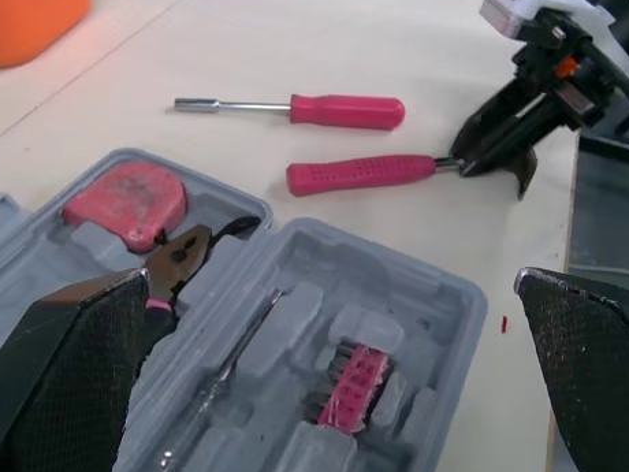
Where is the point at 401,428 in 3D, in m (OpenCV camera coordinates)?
(0.039, 0.087, 0.243)

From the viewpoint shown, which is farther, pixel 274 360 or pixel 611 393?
pixel 274 360

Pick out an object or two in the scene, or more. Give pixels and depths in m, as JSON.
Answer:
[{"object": "pink bit strip", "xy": [353, 390], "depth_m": 0.246}]

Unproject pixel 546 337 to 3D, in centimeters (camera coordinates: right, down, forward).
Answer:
(4.1, 1.8, 9.6)

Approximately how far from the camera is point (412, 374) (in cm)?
26.2

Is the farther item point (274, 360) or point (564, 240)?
point (564, 240)

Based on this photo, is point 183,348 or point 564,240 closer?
point 183,348

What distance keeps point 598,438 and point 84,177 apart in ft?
1.012

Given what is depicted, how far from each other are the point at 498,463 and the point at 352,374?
0.259 feet

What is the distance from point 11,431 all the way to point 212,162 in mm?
328

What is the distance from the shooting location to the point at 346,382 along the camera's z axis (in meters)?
0.248

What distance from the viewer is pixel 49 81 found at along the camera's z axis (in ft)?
1.387

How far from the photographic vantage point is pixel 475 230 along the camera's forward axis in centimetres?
35.3

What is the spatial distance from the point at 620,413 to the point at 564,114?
0.306 metres

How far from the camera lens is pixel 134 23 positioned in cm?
49.6

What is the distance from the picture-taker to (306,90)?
44.3 centimetres

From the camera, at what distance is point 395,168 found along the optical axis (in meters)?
0.368

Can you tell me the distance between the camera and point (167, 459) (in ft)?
0.728
